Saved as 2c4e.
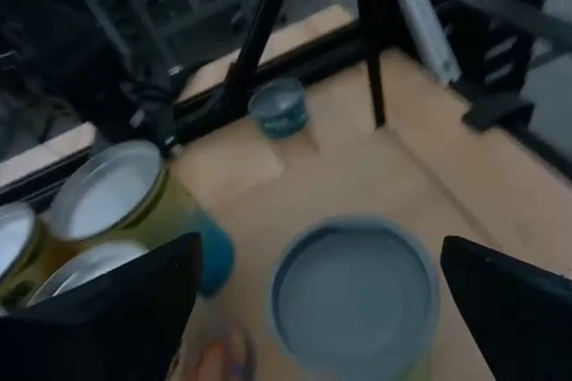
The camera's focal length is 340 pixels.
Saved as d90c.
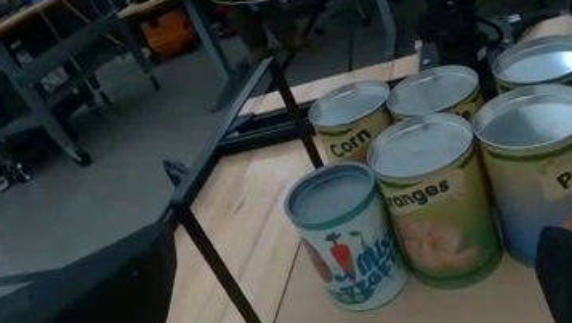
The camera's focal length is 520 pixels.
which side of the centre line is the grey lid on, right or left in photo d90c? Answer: right
